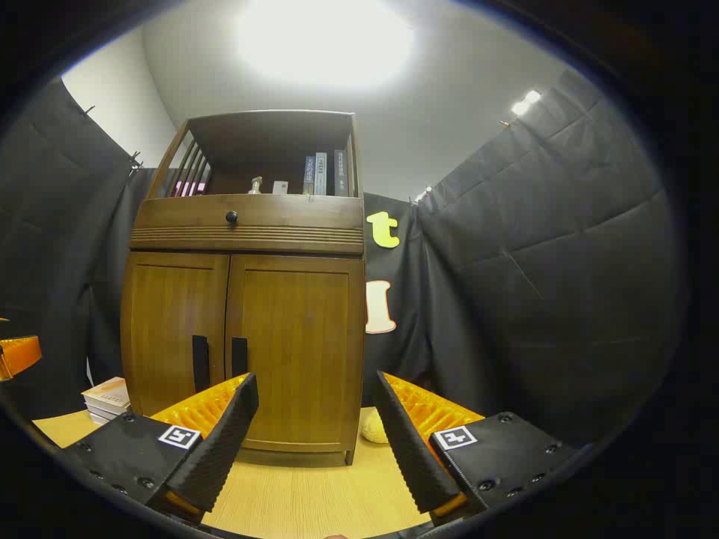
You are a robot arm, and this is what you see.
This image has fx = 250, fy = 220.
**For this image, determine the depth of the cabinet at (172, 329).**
36.7cm

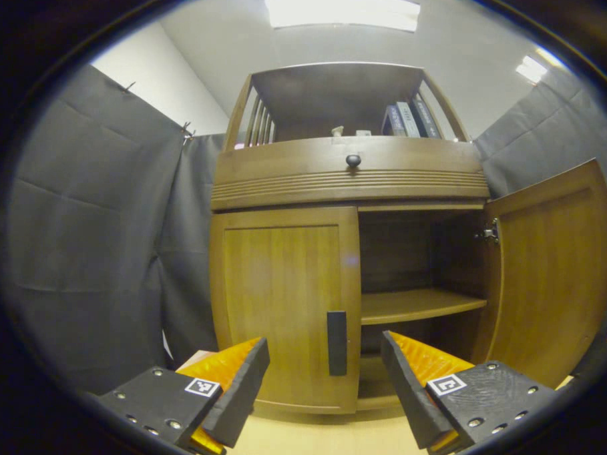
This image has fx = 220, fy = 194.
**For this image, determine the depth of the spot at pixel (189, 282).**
96.0cm

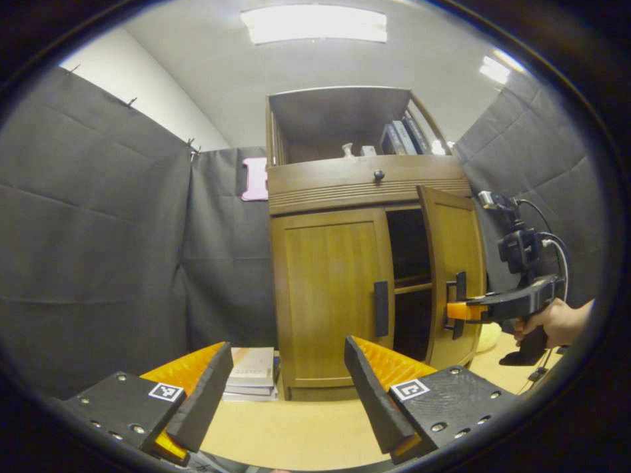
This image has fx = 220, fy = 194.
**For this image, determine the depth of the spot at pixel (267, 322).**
107.8cm

